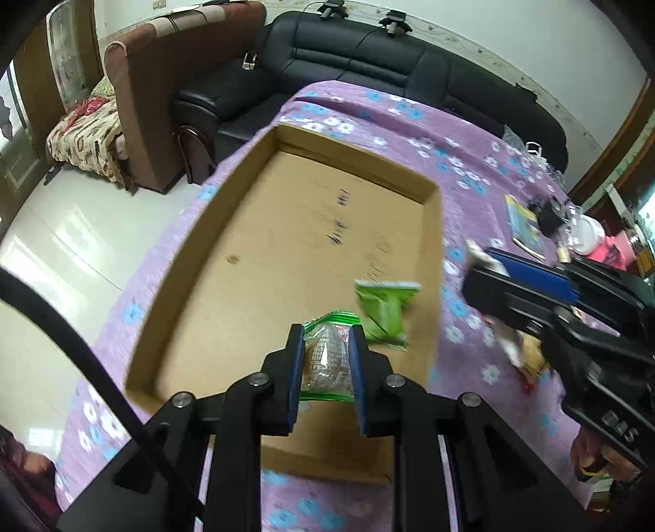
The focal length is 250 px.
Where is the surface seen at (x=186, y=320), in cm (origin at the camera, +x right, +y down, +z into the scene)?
(-11.3, 4.1, 18.0)

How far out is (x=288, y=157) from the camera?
0.895 feet

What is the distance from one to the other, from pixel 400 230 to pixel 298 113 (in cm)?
25.3

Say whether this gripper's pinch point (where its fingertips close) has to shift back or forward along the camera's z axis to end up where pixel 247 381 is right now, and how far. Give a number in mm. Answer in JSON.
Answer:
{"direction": "back", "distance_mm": 52}

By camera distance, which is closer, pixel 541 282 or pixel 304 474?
pixel 541 282

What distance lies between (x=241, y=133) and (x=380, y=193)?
33.20 inches

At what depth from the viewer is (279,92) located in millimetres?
1067

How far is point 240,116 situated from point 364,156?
3.108 ft

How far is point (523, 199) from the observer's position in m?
0.361

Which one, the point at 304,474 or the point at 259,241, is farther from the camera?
the point at 259,241

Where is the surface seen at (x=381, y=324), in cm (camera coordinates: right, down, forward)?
(4.3, 4.1, 18.4)

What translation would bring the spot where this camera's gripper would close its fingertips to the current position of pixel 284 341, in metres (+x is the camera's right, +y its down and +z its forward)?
(-0.031, 0.020, 0.057)

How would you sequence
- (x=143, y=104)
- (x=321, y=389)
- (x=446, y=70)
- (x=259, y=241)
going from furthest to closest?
(x=446, y=70), (x=143, y=104), (x=259, y=241), (x=321, y=389)

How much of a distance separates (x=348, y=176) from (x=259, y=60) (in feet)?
4.171

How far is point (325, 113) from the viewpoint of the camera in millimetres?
316

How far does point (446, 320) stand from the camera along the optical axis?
0.746 feet

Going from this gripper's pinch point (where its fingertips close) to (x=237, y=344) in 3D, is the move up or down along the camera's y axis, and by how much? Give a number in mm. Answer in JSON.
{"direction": "down", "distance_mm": 23}

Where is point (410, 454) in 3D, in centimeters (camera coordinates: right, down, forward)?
(2.2, 4.8, 4.9)

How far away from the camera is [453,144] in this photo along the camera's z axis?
1.137 feet

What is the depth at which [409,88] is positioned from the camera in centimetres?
92.6

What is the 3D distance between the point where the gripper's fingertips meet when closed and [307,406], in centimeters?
8.0

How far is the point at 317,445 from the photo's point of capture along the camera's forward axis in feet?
0.517

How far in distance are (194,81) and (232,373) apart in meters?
1.251

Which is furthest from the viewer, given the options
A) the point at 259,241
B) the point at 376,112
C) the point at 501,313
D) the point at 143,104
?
the point at 143,104

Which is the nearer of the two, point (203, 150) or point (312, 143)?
point (312, 143)

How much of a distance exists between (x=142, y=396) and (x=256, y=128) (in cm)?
101.7

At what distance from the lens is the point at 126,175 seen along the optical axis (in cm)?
100.8
